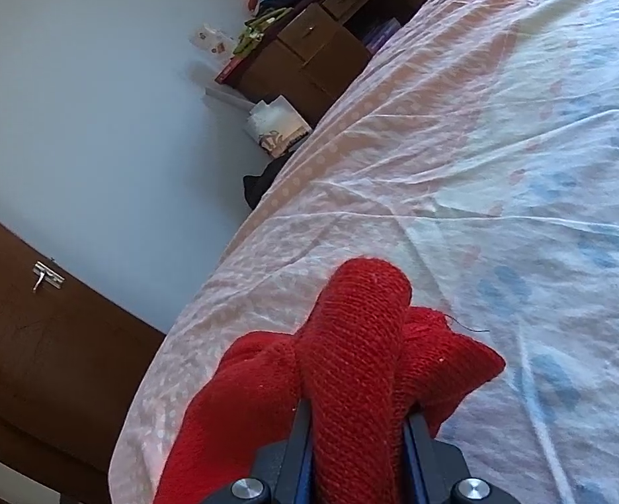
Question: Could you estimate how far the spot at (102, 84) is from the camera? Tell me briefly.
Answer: Somewhere near 166.9 cm.

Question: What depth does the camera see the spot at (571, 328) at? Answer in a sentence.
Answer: It's roughly 13.3 cm from the lens.

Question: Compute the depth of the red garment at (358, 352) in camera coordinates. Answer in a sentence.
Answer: It's about 10.1 cm away.

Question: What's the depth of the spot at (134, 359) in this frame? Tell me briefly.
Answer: Around 169.3 cm.

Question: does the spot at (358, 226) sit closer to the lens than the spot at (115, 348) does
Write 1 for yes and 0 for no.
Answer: 1

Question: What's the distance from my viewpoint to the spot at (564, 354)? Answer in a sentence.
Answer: The depth is 12.9 cm.

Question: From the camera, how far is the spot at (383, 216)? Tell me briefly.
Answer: Somewhere near 28.6 cm.

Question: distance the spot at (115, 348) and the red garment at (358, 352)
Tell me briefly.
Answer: Just about 183.3 cm.

